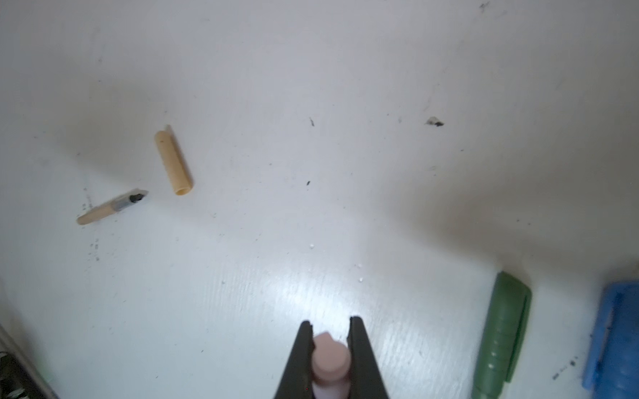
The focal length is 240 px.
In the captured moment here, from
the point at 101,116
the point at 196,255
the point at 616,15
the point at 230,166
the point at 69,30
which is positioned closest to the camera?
the point at 616,15

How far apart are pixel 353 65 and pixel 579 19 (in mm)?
111

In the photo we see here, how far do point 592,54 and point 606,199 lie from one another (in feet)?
0.210

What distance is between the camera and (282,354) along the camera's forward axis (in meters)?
0.189

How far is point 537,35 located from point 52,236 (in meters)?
0.535

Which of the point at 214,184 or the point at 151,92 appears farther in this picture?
the point at 151,92

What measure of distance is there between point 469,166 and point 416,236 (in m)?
0.047

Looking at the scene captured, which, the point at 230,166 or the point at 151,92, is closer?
the point at 230,166

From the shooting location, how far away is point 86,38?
0.289 metres

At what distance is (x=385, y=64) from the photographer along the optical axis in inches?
5.78

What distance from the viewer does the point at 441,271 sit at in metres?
0.138

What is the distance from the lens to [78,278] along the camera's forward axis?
0.316m

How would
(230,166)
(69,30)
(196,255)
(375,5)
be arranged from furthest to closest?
(69,30) → (196,255) → (230,166) → (375,5)

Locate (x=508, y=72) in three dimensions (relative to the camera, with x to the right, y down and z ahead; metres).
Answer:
(0.098, -0.062, 0.121)

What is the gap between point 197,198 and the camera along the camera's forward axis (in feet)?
0.725

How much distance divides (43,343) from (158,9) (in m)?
0.455

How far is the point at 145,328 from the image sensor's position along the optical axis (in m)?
0.261

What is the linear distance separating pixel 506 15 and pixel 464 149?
6.6 cm

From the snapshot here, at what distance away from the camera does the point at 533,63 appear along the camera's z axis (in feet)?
0.382

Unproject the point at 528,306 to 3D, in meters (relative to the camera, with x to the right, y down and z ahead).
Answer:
(0.105, 0.050, 0.118)

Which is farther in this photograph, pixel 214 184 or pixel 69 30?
pixel 69 30

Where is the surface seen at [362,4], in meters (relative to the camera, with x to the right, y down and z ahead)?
(0.028, -0.116, 0.151)

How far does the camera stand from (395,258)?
14.9 centimetres
